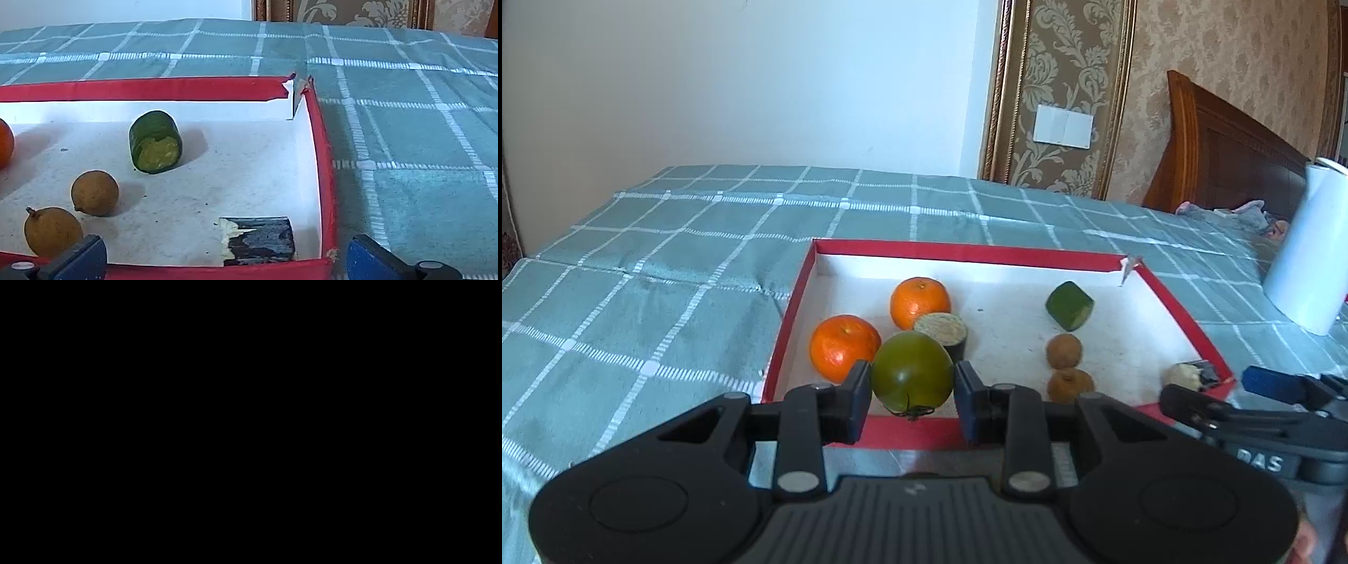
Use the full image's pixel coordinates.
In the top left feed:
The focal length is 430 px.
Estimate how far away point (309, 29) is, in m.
0.58
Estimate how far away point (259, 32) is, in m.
0.57
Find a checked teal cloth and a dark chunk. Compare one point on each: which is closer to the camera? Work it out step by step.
Checked teal cloth: at (461, 159), depth ≈ 28.3 cm
Dark chunk: at (258, 240), depth ≈ 17.0 cm
Compare the depths: 17.0 < 28.3
Answer: dark chunk
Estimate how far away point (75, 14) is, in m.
0.86
